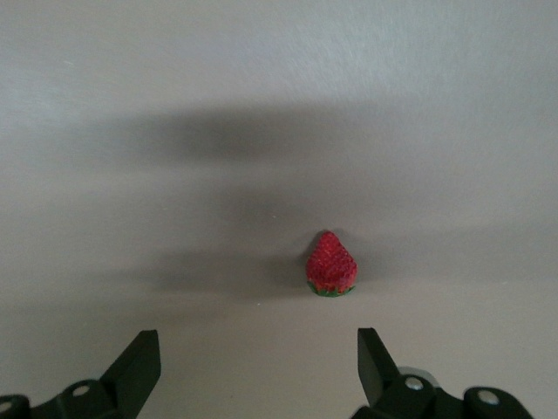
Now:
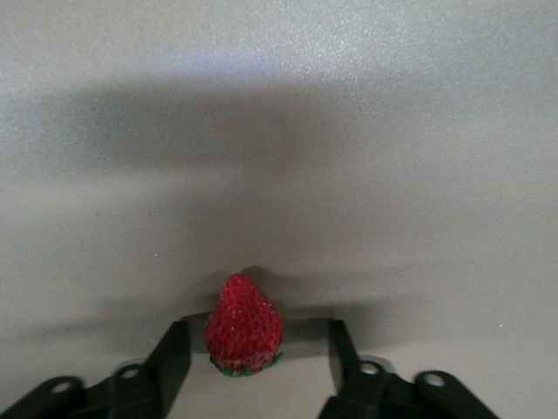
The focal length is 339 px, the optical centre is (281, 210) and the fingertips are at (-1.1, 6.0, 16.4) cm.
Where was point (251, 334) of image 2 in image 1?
[341, 267]
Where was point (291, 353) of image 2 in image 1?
[361, 287]
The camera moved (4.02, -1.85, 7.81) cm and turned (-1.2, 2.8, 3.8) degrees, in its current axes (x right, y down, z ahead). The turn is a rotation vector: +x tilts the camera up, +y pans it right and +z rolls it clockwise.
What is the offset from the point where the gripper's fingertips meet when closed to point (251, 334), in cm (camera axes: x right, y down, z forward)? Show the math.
In image 1: (341, 267)
Lens distortion: small
With the camera's turn undone = (341, 267) rotated by (1.2, -2.8, -3.8) degrees = (327, 256)
Parallax in y = 256 - 334 = -78 px
Pixels from centre = 256 - 210 = 46 px
Depth = (focal length * move down - pixels from centre * move ahead) / parallax = (339 * (-1.85) - 46 * 7.81) / (-78) = (-627.15 - 359.26) / (-78) = -986.41 / (-78) = 12.6 cm
Right of the camera = (x - centre x) * depth / focal length = (251 - 281) * 12.6 / 339 = -1.1 cm
Down from the camera = (y - centre y) * depth / focal length = (334 - 210) * 12.6 / 339 = 4.6 cm
From the fingertips = (right, down, depth) - fingertips = (-1.1, 4.6, 12.6) - (-1.1, 6.0, 16.4) = (0.0, -1.4, -3.8) cm
Between the fingers? maybe
